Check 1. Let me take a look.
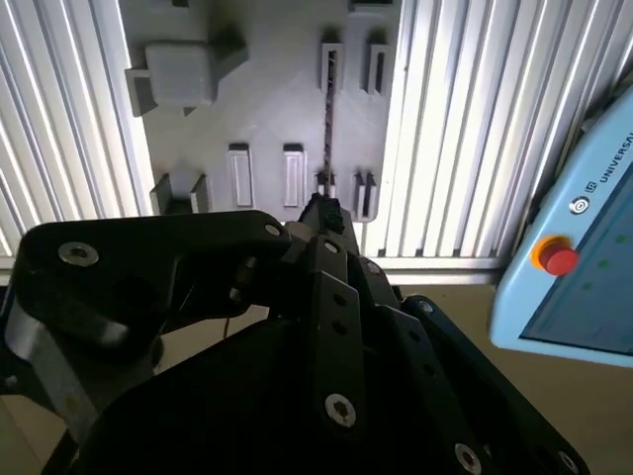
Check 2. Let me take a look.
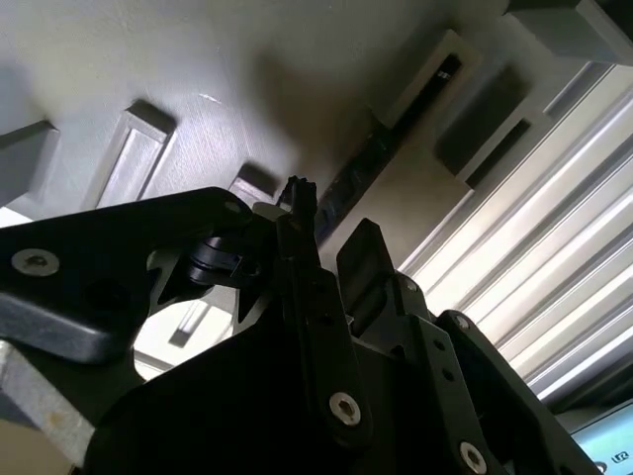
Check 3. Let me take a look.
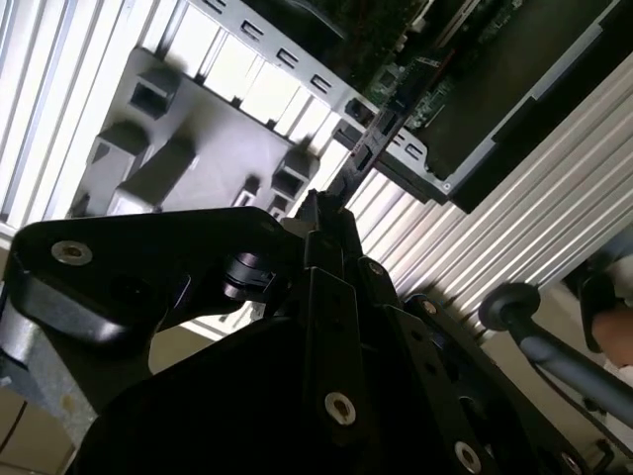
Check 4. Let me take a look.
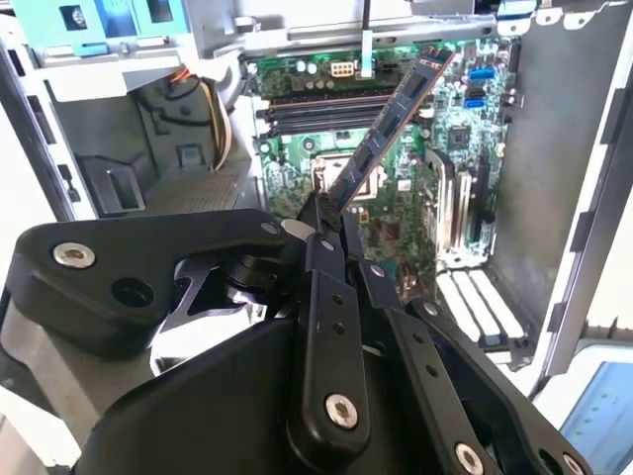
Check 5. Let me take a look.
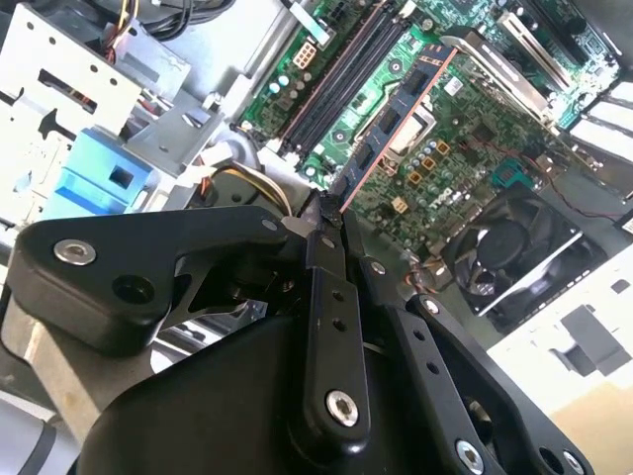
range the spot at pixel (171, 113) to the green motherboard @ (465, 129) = 10.0 inches
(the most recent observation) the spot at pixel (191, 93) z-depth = 13.9 inches
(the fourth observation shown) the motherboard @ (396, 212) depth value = 16.5 inches
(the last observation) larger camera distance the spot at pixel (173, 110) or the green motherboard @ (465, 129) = the green motherboard @ (465, 129)
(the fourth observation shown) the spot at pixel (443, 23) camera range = 13.3 inches
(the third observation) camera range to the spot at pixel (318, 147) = 16.1 inches
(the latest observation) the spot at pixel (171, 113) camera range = 11.4 inches
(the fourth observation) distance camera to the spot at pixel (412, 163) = 15.2 inches
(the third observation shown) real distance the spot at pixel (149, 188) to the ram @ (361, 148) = 8.0 inches
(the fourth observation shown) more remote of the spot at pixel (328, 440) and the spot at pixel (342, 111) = the spot at pixel (342, 111)
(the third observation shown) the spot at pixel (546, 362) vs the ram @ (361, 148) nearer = the ram @ (361, 148)
